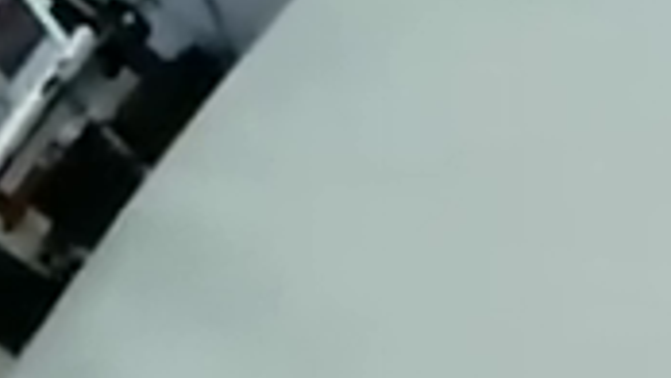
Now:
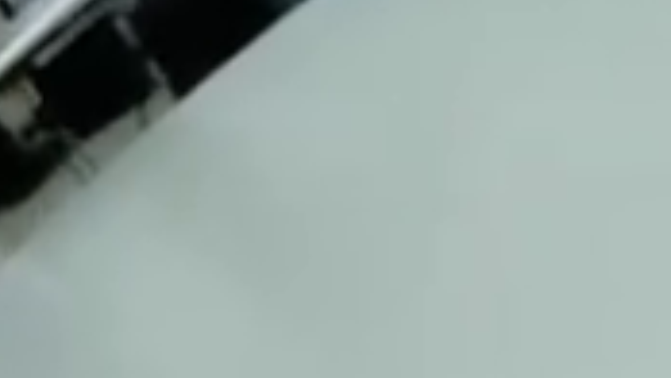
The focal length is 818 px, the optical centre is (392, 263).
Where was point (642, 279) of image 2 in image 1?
[526, 237]
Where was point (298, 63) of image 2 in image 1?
[235, 128]
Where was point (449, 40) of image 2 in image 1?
[357, 68]
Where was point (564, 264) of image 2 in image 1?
[459, 243]
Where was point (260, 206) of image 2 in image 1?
[211, 267]
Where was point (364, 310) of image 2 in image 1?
[298, 335]
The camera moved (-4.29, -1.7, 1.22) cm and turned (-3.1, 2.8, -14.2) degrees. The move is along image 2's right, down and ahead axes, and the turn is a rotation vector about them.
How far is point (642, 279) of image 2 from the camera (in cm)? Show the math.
Same point in image 1: (526, 237)
Lens distortion: too large to triangulate
Depth ≈ 23.5 cm
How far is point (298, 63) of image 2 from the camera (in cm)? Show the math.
Same point in image 1: (235, 128)
Lens distortion: small
With the camera's turn undone = (235, 128) rotated by (3.1, -2.8, 14.2) degrees = (236, 41)
Parallax in x = 236 - 298 = -62 px
Pixels from centre = 236 - 392 = -156 px
Depth = (focal length × move right - pixels from centre × move ahead) / parallax = (818 × (-4.29) - (-156) × 1.22) / (-62) = (-3509.22 - (-190.32)) / (-62) = -3318.9 / (-62) = 53.5 cm
